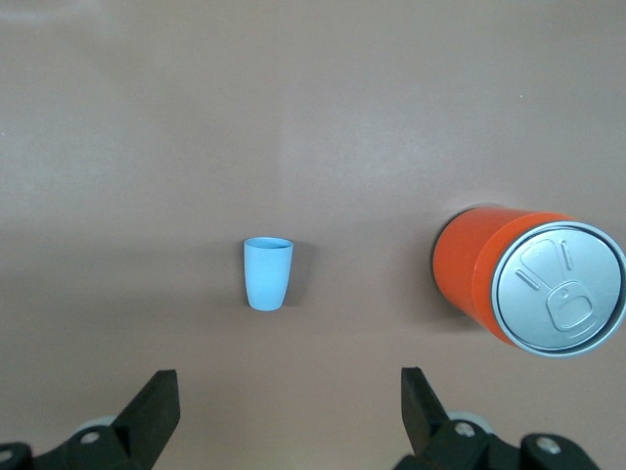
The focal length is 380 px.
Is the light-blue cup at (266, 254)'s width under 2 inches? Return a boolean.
false
